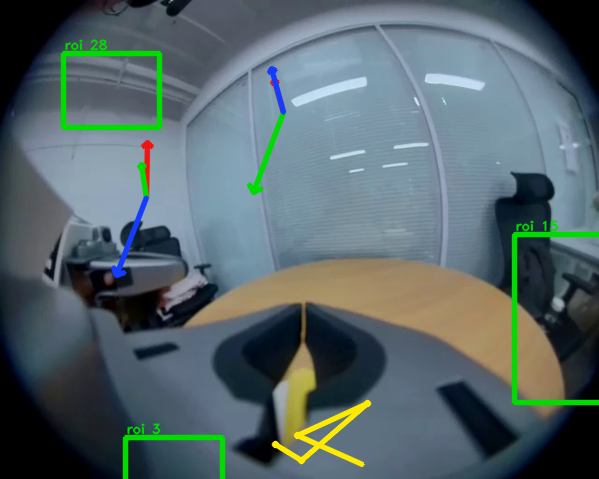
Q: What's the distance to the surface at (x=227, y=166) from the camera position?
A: 104.4 cm
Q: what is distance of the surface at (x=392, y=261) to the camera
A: 63.7 cm
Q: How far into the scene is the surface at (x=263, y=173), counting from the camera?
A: 91.4 cm
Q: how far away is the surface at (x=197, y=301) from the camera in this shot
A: 101.5 cm
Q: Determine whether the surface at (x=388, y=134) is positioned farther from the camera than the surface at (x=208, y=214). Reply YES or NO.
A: NO
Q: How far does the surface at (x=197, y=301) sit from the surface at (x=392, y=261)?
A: 149.1 cm
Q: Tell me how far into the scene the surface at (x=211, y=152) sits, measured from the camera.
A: 109.4 cm
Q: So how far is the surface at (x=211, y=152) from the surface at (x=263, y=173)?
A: 71.9 cm
